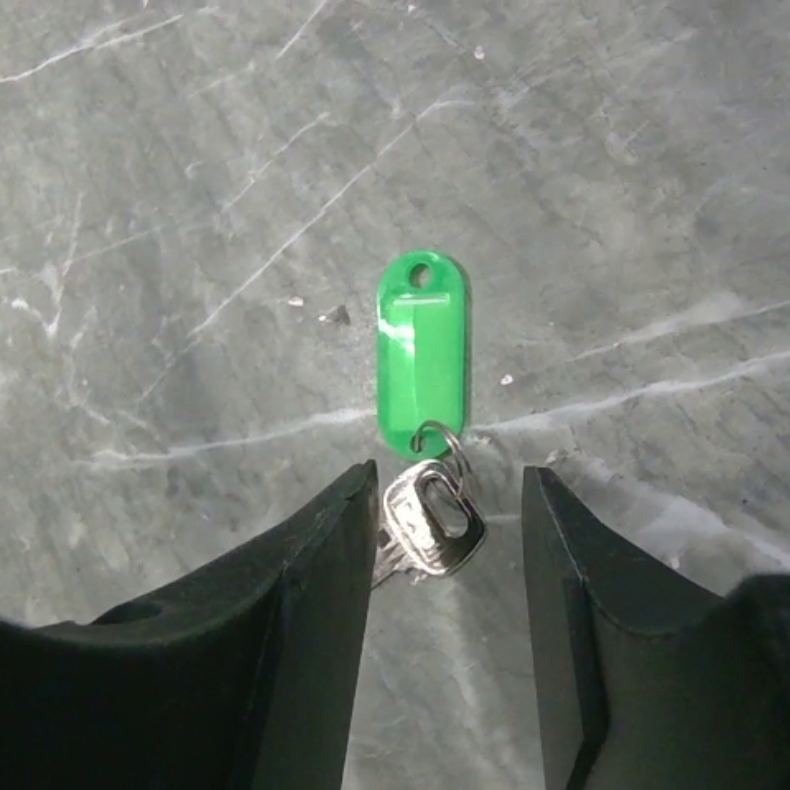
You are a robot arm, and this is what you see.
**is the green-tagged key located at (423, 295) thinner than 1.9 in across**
Yes

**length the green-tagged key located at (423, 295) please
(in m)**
Estimated 0.048 m.

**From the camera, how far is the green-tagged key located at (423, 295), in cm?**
It's 16.6 cm away.

